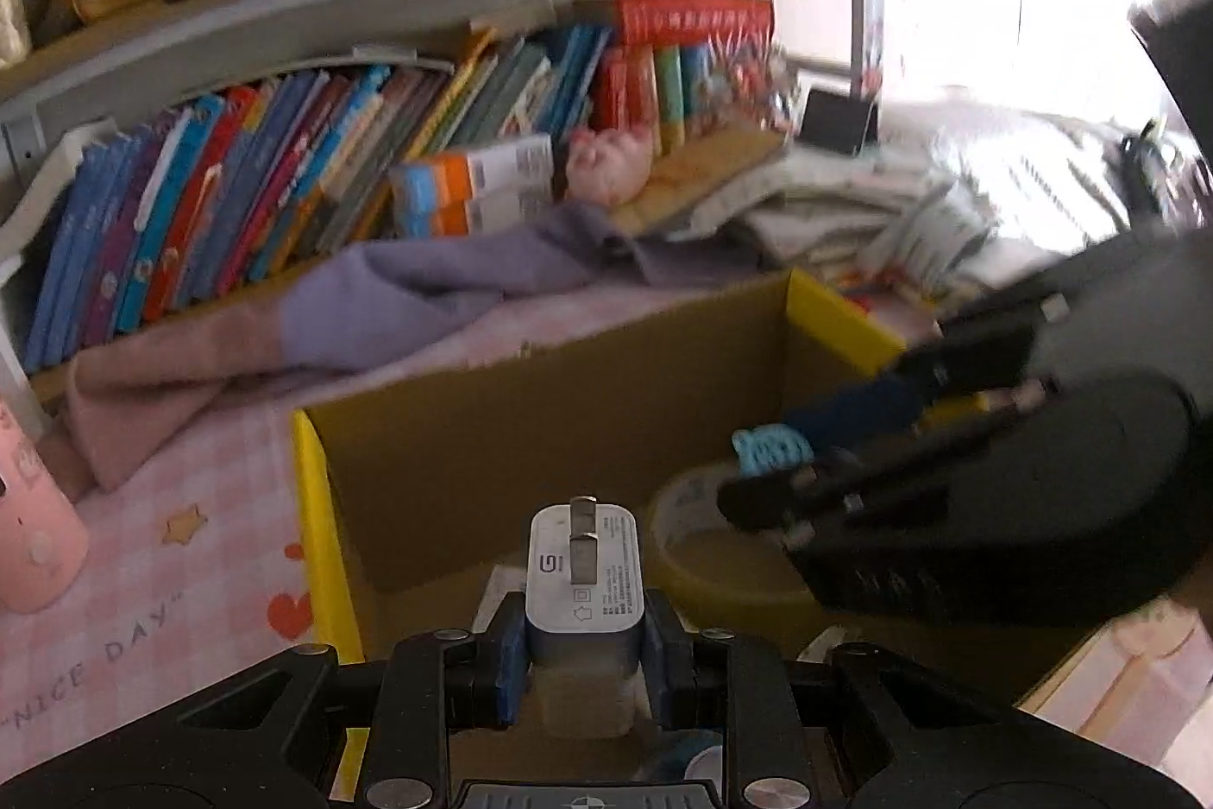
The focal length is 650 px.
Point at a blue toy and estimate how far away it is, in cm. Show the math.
Location: (772, 448)
Edge pixels: (736, 455), (807, 441)
Span in the image = sqrt((807 - 736)^2 + (455 - 441)^2) = 72 px
Physical span: about 2.4 cm
Depth = focal length * physical span / span in the image = 650 * 2.4 / 72 = 21.7 cm
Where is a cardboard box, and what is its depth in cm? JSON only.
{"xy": [503, 442], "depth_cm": 28.3}
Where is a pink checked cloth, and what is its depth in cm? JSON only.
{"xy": [115, 632], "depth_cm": 29.1}
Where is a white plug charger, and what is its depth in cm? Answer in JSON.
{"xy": [585, 584], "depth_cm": 12.5}
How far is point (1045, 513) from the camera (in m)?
0.080
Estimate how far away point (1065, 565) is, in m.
0.074
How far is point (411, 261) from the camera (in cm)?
50.3
